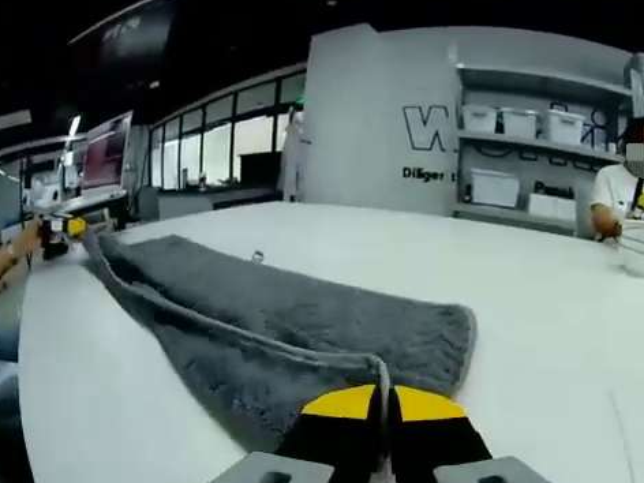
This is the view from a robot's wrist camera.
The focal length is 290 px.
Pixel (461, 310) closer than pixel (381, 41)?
yep
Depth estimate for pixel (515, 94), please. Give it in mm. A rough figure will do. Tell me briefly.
Around 1952 mm.
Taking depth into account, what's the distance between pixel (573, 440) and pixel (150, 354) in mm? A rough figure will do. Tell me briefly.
Straight line: 339 mm.
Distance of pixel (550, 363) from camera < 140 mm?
nope
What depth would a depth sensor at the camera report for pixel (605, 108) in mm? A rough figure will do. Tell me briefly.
Maybe 1443 mm.
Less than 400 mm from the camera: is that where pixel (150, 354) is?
yep
